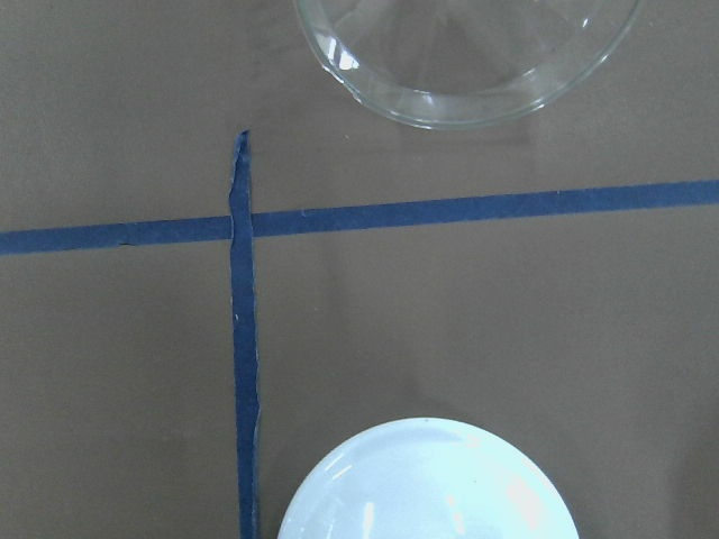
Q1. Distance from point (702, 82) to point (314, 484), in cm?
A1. 22.2 centimeters

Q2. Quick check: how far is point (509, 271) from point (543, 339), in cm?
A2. 2.9 centimeters

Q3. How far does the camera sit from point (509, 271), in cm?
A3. 20.6 centimeters

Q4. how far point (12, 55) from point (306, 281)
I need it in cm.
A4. 16.3 centimeters

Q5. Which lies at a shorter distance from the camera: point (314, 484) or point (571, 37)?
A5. Point (314, 484)

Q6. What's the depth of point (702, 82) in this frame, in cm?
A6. 21.3 centimeters

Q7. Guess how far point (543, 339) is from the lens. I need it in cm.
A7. 20.3 centimeters

